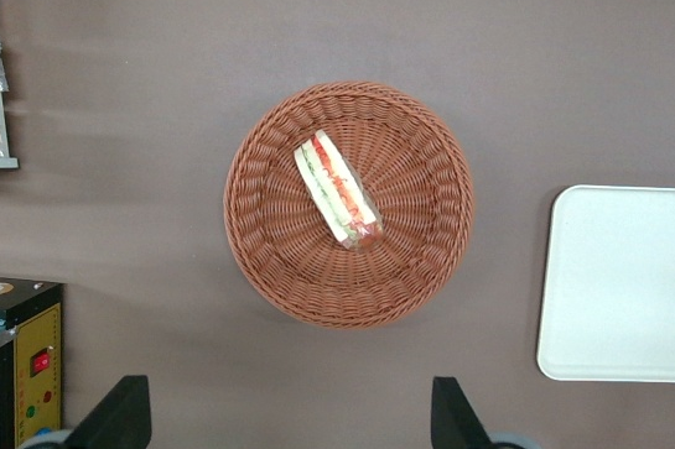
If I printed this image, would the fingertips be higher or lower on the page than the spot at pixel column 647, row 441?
higher

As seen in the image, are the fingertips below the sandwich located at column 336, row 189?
yes

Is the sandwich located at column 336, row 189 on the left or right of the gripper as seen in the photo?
right

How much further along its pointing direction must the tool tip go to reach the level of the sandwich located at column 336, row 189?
36.4 centimeters

